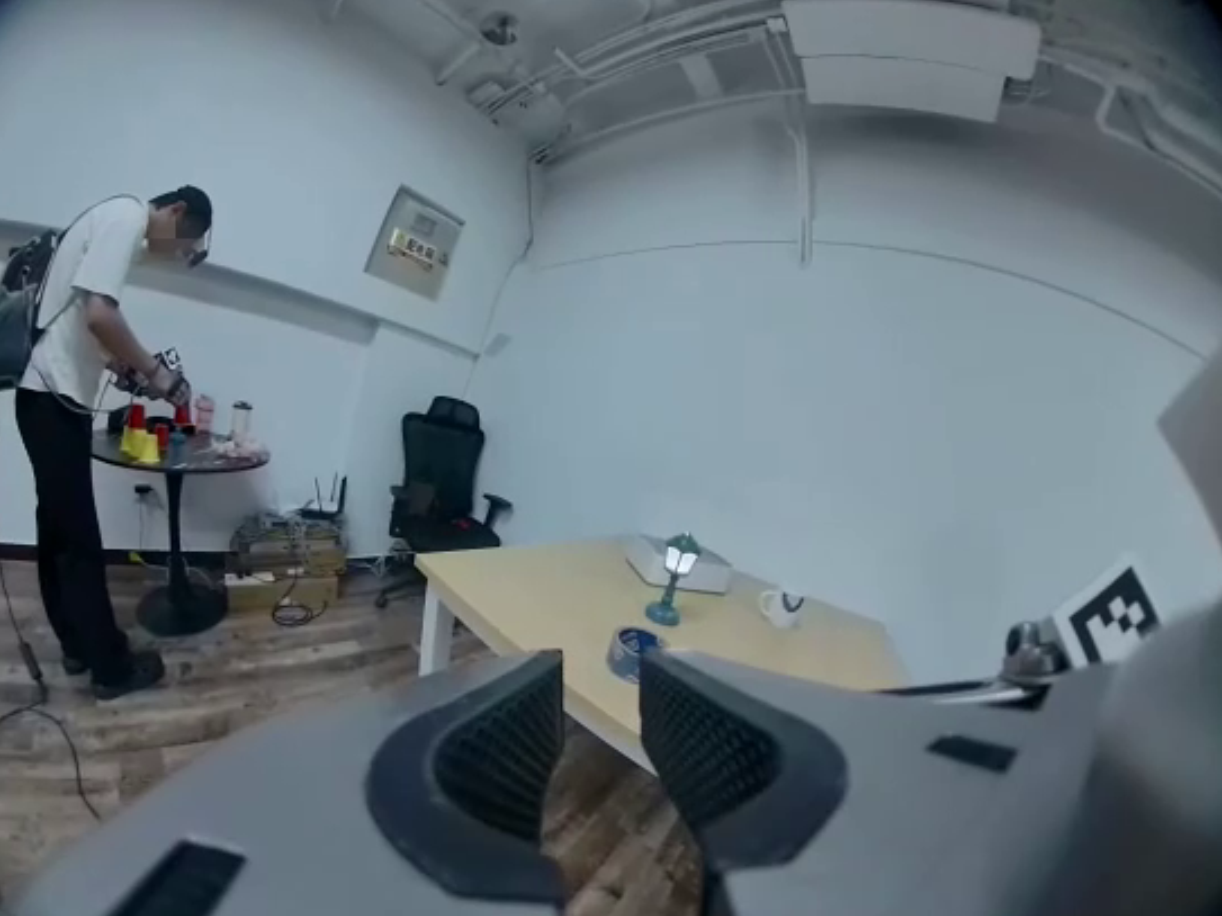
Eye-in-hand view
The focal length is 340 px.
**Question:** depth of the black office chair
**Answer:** 188.8 cm

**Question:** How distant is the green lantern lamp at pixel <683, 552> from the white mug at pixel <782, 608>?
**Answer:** 34.3 cm

